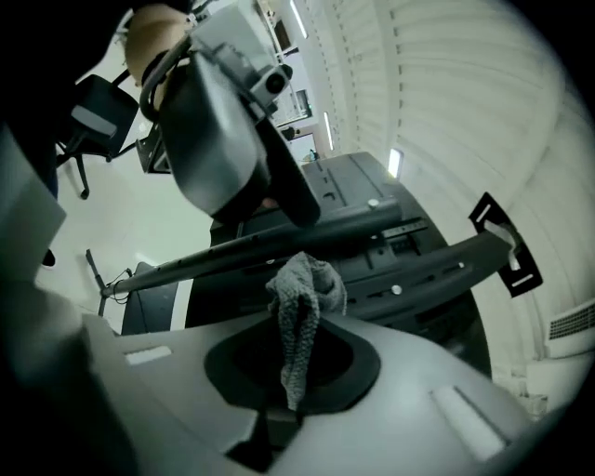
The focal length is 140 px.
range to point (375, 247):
202 millimeters
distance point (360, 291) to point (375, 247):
74 millimeters
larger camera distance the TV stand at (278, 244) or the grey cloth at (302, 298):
the TV stand
